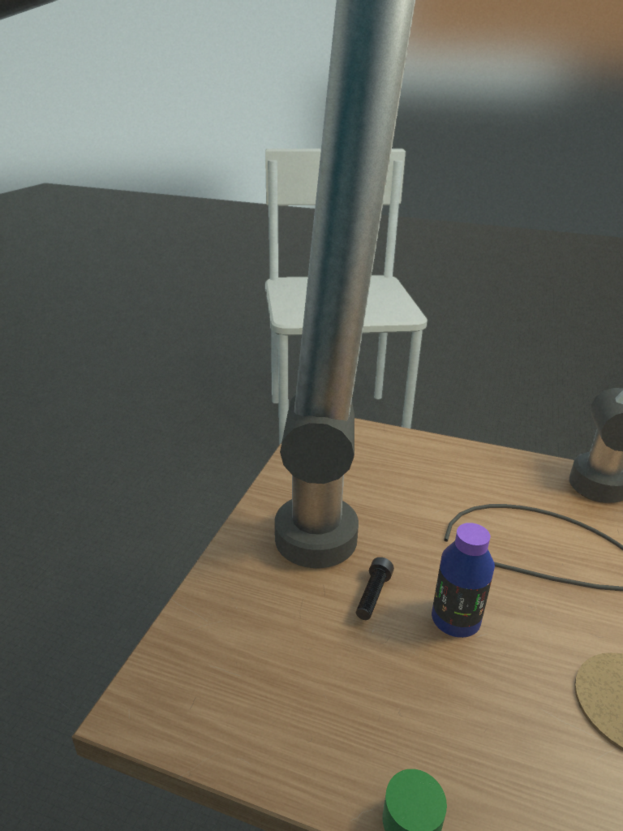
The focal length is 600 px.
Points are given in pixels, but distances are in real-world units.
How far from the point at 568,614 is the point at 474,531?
16.0 centimetres

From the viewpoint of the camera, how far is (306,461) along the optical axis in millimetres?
596

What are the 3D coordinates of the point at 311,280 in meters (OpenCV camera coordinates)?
(0.000, -0.118, 0.528)

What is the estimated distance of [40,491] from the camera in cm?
173.0

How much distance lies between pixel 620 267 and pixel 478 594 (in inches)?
147.80

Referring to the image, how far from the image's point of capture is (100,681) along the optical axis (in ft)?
3.98

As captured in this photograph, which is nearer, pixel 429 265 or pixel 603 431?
pixel 603 431

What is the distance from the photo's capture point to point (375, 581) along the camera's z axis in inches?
24.54

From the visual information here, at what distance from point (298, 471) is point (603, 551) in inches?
14.82

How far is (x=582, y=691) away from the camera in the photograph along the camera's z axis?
536 mm

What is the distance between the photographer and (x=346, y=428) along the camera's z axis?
0.59m

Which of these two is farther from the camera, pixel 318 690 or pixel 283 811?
pixel 318 690

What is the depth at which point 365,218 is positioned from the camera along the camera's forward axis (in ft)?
1.60

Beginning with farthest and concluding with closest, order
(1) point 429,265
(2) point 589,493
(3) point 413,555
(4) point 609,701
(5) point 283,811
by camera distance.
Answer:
(1) point 429,265, (2) point 589,493, (3) point 413,555, (4) point 609,701, (5) point 283,811

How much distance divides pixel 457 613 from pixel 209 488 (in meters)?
1.26

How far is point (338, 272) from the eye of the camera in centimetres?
50.8

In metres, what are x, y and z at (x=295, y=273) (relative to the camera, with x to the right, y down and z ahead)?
(-0.092, -0.826, 3.494)
